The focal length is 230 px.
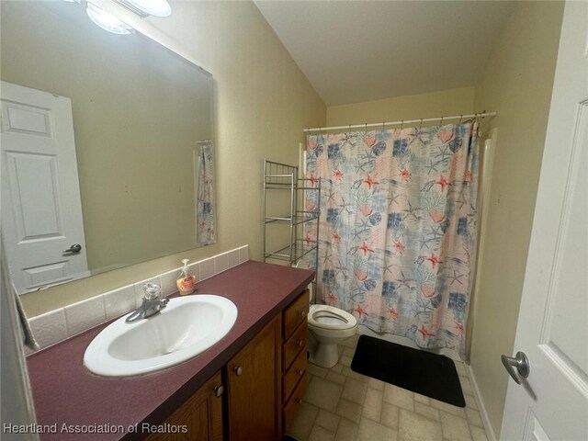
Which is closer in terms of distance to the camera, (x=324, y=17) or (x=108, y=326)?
(x=108, y=326)

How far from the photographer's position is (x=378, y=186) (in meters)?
2.00

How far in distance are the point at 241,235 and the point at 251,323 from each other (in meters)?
0.76

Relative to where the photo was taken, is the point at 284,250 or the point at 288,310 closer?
the point at 288,310

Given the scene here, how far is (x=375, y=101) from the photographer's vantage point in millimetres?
2645

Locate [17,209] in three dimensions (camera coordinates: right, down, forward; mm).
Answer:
(-750, -31, 637)

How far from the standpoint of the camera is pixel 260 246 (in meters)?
1.70

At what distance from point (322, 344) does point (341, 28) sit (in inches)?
88.9

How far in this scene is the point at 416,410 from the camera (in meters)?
1.45

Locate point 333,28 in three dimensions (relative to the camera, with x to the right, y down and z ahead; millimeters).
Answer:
(263, -1298, 1581)

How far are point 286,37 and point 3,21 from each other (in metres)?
1.57

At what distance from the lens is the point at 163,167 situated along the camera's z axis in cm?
103

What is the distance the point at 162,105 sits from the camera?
1012 millimetres

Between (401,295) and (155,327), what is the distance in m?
1.88

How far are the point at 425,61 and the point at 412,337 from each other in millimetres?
2313

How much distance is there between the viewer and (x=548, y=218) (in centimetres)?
53

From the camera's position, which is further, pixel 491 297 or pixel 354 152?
pixel 354 152

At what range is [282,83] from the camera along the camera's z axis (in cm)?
185

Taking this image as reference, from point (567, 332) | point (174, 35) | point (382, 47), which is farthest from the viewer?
point (382, 47)

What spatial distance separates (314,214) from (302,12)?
1.49m

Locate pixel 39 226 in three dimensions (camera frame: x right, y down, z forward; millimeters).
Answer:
(-740, 17, 681)

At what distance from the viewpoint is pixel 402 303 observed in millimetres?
2041

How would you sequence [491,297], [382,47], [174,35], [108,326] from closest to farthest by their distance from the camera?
1. [108,326]
2. [174,35]
3. [491,297]
4. [382,47]
